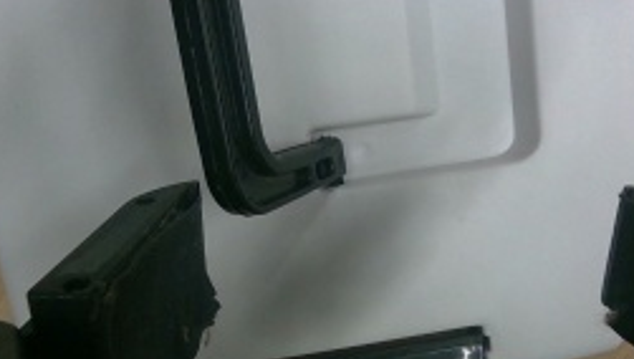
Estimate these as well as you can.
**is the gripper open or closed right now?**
it looks open, with a wide gap between the dark parts on the left and right.

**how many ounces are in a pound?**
there are 16 ounces in a pound.

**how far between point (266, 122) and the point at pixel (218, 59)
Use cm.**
4.4cm

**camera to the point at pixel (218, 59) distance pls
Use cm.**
9.7cm

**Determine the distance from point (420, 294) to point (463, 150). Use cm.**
4.0cm

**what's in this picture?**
a smooth white surface with a raised rounded panel, a curved black strip along part of it, and dark gripper parts around the edges.

